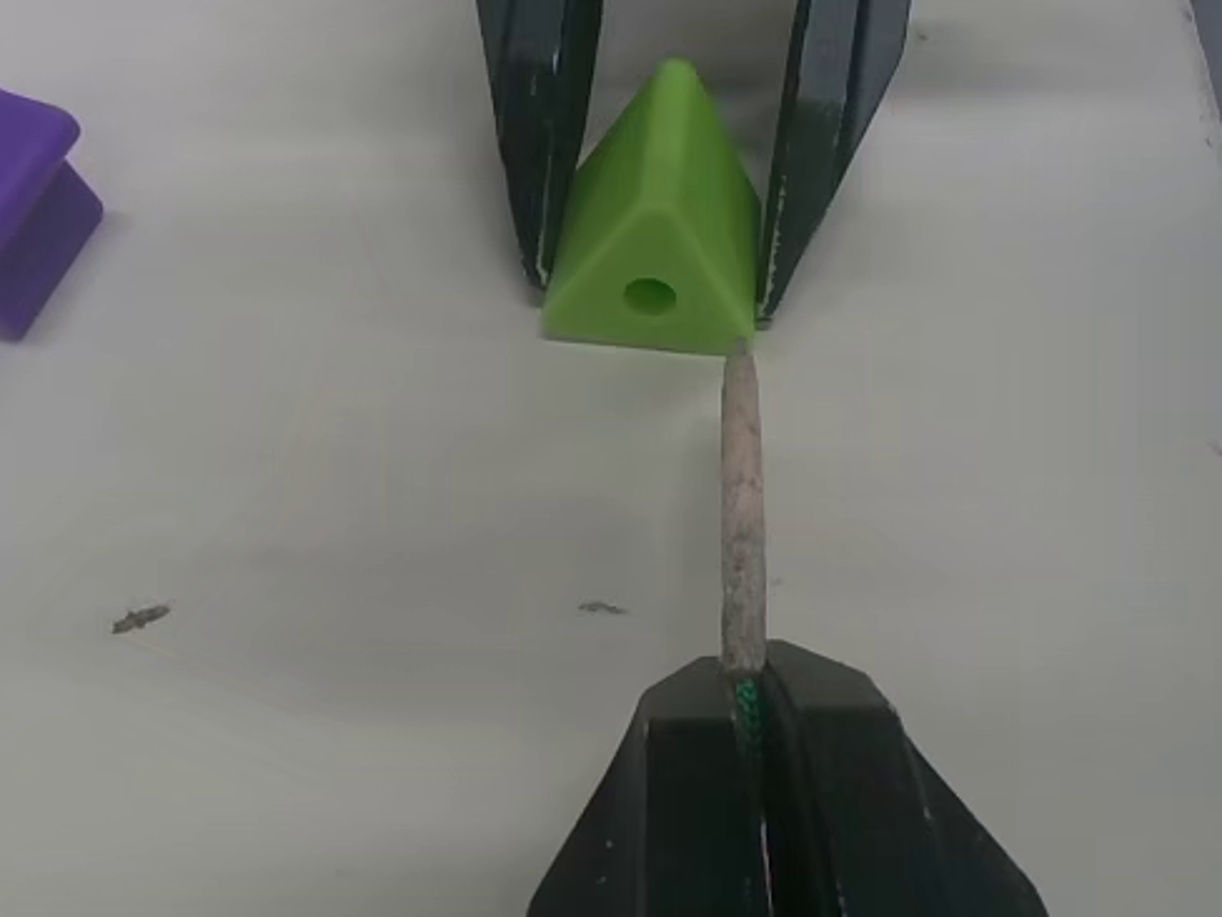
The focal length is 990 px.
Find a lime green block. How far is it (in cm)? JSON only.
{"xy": [659, 231], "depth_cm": 13.0}
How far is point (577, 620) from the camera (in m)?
0.13
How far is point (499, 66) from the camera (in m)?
0.14
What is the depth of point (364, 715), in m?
0.12
